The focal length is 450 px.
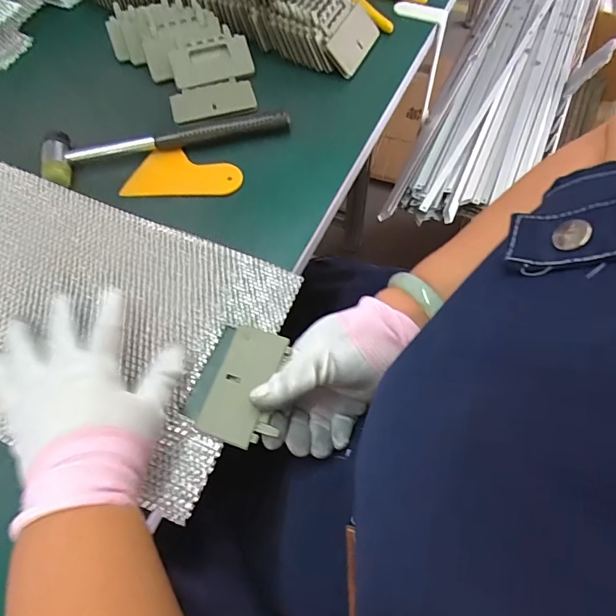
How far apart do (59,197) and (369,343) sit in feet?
0.99

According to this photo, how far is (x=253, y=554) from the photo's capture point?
355 mm

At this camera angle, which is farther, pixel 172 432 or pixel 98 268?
pixel 98 268

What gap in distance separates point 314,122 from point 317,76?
5.9 cm

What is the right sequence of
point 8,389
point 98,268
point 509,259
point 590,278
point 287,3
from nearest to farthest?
point 590,278
point 509,259
point 8,389
point 98,268
point 287,3

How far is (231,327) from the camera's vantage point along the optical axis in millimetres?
356

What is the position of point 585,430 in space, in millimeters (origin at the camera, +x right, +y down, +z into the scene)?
(86, 38, 139)

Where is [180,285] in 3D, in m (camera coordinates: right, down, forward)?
(-0.105, -0.018, 0.371)

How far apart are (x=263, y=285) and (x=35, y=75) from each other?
0.49m

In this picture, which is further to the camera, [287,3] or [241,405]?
[287,3]

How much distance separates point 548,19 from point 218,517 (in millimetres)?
867

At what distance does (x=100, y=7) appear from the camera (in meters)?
0.55

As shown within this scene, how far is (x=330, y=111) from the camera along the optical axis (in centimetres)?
49.8

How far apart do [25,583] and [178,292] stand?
0.21 meters

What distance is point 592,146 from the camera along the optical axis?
31.8cm

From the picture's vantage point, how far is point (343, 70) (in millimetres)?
480

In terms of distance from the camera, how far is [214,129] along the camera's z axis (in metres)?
0.43

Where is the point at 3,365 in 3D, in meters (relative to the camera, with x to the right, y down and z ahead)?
(-0.212, 0.040, 0.314)

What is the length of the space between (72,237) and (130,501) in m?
0.24

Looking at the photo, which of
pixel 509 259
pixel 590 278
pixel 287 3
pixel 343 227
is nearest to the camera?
pixel 590 278

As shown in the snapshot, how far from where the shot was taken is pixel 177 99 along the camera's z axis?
0.47 meters

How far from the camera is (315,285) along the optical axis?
519mm

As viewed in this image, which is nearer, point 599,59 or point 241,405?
point 241,405
